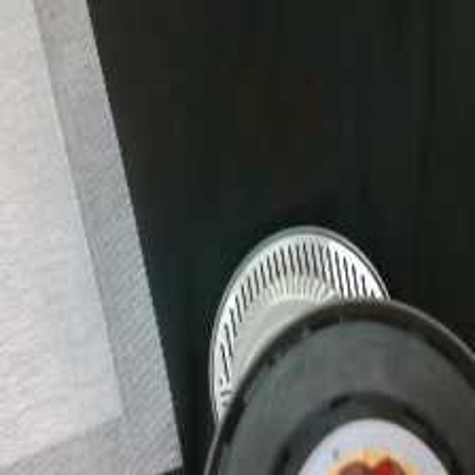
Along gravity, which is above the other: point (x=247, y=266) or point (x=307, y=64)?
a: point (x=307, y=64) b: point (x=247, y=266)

b

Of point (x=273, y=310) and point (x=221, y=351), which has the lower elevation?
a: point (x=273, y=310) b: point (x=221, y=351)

b

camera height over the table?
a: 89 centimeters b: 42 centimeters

b

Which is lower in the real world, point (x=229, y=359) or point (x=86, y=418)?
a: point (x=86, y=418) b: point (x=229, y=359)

a

